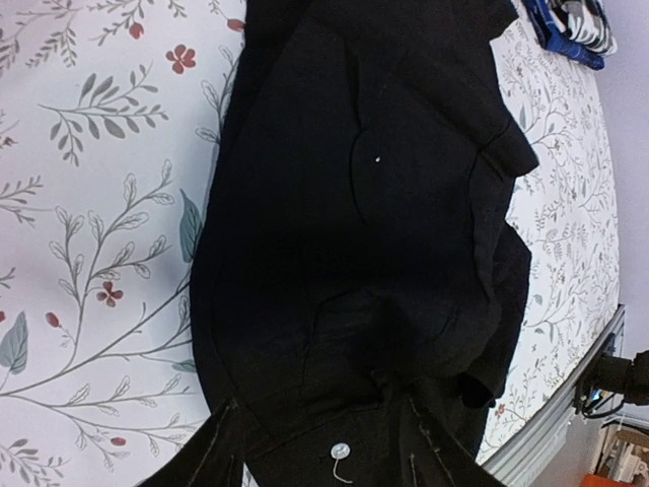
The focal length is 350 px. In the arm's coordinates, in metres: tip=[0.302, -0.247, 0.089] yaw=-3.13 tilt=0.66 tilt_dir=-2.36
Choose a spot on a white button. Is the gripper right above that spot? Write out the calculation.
White button: at (341, 450)
Spot straight below the gripper: (256, 354)
Offset right in the picture: about 0.052 m
Offset up in the picture: about -0.077 m
Picture right, in the arm's axes = (cos(yaw), sin(yaw)) = (cos(-3.13), sin(-3.13)) = (-1.000, -0.012)
Picture up, in the arm's axes = (-sin(yaw), cos(yaw)) = (0.012, -1.000)
Move = offset right * picture right + offset up * picture up = 0.052 * (-1.000, -0.012) + (-0.077) * (0.012, -1.000) = (-0.053, 0.076) m
Target = tip + move = (0.302, -0.247) + (-0.053, 0.076) = (0.249, -0.171) m
Length of the move = sqrt((-0.053)^2 + 0.076^2) = 0.093 m
Lined up (within 0.02 m)? 0.093 >= 0.02, so no
